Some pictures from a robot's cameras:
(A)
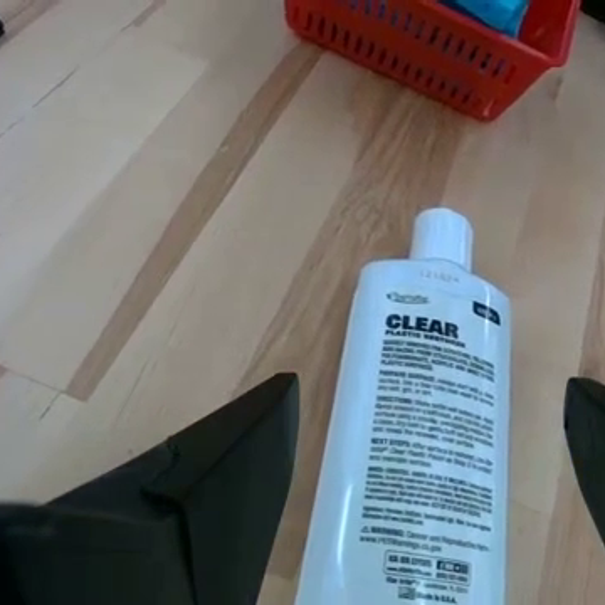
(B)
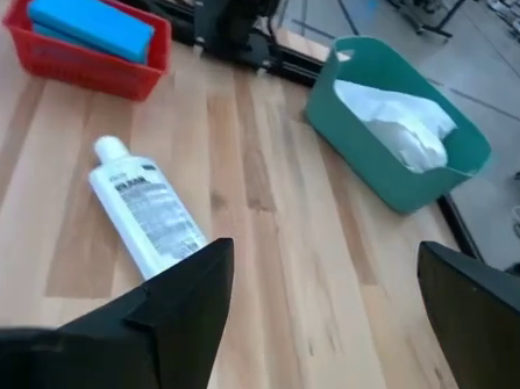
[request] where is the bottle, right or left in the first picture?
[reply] right
